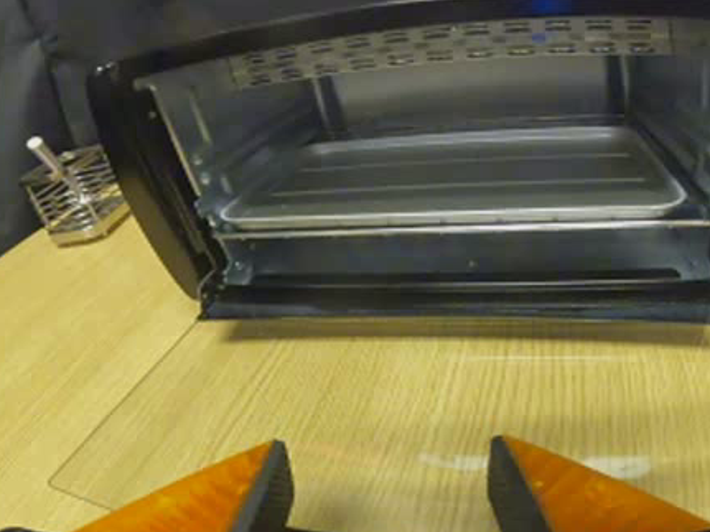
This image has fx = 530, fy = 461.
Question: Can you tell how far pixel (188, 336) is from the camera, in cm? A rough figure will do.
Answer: 32

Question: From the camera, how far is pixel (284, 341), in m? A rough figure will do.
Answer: 0.29

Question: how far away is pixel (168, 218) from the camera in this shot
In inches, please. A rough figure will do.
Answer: 11

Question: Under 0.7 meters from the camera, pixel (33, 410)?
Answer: Yes

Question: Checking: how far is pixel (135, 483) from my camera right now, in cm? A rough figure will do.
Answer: 22

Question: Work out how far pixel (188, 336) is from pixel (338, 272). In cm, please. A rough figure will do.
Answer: 11

